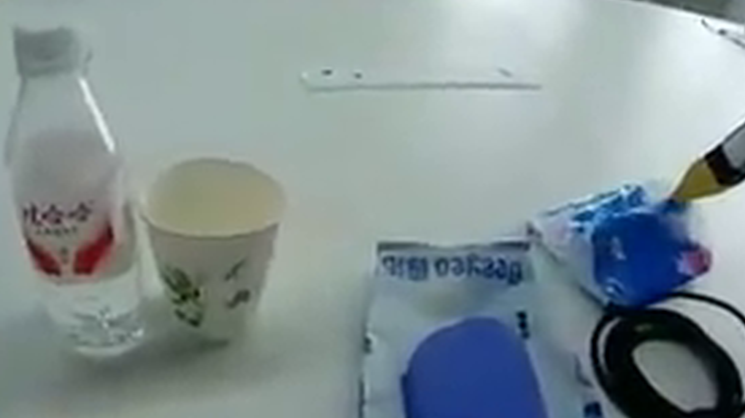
Input: Report the longest visible dimension of the paper cup. I need it in centimeters. Leave out the unit.
Output: 8.9
Input: Tell which is farther away: the round white table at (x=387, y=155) or the paper cup.
Output: round white table
Input: width of the paper cup in centimeters? Leave out the unit.
Output: 6.0
